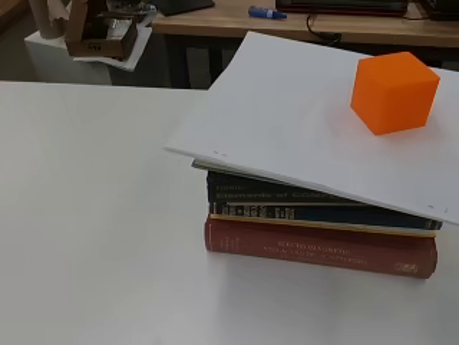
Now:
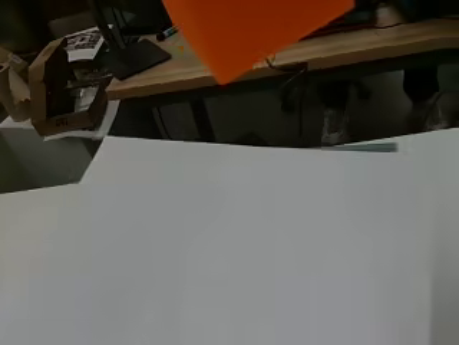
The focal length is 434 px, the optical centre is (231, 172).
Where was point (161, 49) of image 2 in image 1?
out of view
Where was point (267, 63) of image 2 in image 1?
[307, 28]
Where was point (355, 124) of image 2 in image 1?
hidden
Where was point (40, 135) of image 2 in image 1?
[70, 55]
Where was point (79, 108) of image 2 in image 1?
[112, 37]
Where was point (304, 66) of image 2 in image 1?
[338, 37]
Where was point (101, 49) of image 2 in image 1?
out of view
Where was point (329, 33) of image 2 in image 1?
[361, 14]
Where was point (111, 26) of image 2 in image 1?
out of view
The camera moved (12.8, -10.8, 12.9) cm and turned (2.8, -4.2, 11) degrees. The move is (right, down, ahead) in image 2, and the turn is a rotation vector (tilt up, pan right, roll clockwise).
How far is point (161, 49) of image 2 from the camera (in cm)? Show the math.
In image 1: out of view, so can't triangulate
Estimated depth: about 127.7 cm
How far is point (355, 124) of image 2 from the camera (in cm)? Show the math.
In image 1: hidden, so can't triangulate
Estimated depth: about 180.3 cm
